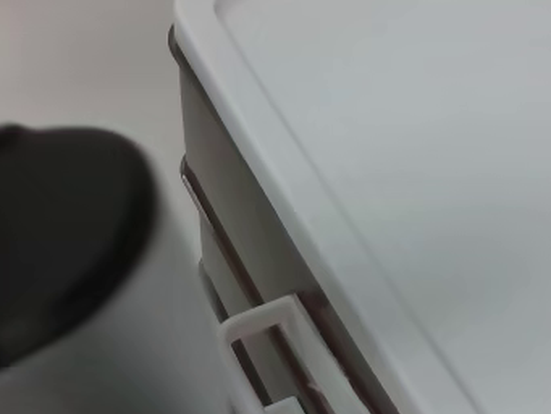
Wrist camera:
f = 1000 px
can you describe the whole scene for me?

it's a tilted close-up of what looks like a storage bin with a smooth white top and a pale clip or handle on its side. a blurry, pale rounded object with a dark top fills the lower left. the background is a plain light surface.

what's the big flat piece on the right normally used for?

it looks like a lid, which is normally used to cover a container and keep its contents in.

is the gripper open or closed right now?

can't tell from this view, since no pair of jaws is clearly visible.

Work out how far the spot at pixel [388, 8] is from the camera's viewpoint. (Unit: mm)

About 359 mm.

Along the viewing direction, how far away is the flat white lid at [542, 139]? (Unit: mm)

328 mm, roughly.

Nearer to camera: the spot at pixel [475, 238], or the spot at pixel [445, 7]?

The spot at pixel [475, 238], by the look of it.

